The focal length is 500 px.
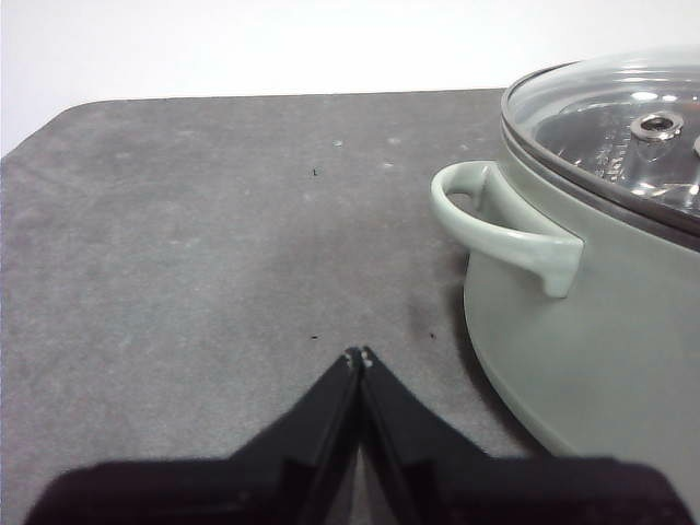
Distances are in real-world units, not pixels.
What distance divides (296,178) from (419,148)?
152mm

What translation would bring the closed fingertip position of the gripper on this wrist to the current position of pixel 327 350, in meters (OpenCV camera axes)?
(-0.020, 0.023, 0.178)

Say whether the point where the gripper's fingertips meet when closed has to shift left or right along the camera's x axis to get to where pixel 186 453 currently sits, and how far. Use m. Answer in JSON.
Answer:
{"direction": "left", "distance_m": 0.085}

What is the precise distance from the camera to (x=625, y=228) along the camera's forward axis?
6.22 inches

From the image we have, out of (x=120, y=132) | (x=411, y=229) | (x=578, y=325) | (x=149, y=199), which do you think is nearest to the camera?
(x=578, y=325)

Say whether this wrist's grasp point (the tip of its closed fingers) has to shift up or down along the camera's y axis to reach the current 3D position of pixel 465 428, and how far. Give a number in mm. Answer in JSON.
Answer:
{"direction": "down", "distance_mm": 55}

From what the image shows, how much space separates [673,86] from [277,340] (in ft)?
0.905

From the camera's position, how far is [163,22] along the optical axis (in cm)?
67.8

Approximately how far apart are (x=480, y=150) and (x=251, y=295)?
33.3 cm

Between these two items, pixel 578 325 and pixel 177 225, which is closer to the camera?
pixel 578 325

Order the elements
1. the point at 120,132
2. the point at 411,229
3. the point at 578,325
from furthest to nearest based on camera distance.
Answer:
the point at 120,132 > the point at 411,229 > the point at 578,325

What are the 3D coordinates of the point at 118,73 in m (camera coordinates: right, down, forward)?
(-0.341, -0.270, 0.710)

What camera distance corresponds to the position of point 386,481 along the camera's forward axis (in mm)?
85

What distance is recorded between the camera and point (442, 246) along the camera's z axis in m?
0.395

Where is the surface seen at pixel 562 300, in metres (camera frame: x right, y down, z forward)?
(0.077, 0.014, 0.187)

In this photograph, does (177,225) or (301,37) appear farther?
(301,37)

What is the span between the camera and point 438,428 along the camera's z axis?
0.288 ft

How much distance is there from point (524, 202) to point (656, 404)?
8.4 centimetres

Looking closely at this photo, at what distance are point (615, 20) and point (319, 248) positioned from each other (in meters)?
0.612

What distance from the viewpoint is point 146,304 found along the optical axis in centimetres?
33.8

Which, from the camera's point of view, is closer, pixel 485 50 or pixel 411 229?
pixel 411 229

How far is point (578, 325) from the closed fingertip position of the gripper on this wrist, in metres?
0.101

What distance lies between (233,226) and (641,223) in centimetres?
33.2

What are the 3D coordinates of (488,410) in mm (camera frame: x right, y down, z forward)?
(69, 78, 263)

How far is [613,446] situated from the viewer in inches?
7.33

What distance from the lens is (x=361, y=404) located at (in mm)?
110

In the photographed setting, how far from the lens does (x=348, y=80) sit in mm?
736
